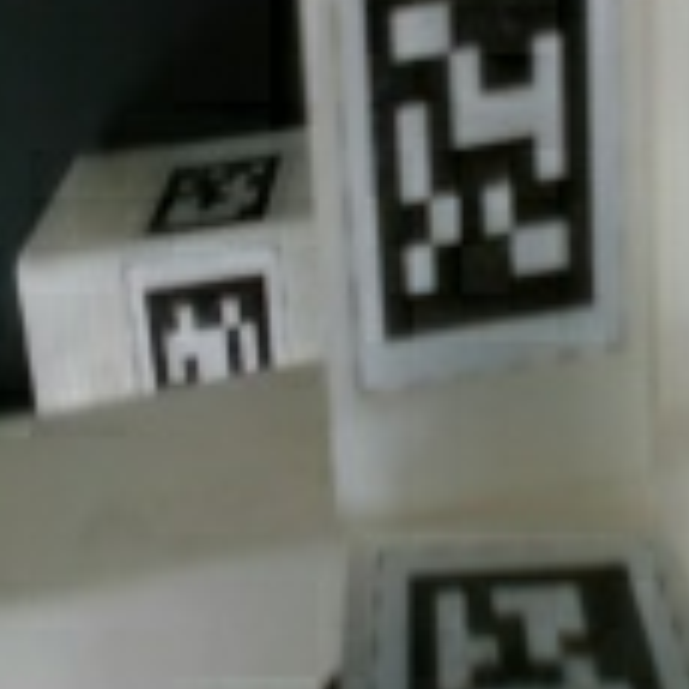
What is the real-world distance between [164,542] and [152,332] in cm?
7.4

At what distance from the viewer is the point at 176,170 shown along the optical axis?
7.27 inches

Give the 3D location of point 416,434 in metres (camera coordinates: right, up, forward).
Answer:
(0.007, -0.005, 0.092)

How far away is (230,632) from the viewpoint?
96mm

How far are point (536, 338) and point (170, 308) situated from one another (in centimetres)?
9.2

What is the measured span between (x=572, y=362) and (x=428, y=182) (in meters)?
0.017

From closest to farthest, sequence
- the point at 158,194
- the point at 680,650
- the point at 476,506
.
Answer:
the point at 680,650 < the point at 476,506 < the point at 158,194

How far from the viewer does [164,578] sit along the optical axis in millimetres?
96

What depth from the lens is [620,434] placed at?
0.297ft

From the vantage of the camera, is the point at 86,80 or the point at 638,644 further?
the point at 86,80

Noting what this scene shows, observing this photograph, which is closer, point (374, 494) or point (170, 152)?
point (374, 494)

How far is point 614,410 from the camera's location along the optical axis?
9.0cm

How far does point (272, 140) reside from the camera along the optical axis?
0.612 feet

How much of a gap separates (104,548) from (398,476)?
0.099 feet

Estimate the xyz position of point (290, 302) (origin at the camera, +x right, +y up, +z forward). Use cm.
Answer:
(-0.9, 0.4, 16.6)

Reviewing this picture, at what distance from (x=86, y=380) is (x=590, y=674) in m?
0.121

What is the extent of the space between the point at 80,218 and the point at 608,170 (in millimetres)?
115

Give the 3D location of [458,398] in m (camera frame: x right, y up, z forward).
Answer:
(0.011, -0.003, 0.091)

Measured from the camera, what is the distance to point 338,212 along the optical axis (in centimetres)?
8.9

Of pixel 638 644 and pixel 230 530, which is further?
pixel 230 530

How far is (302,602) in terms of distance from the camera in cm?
9.5

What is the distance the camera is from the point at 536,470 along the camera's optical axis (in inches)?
3.63

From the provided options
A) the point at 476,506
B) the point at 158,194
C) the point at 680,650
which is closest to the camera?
the point at 680,650
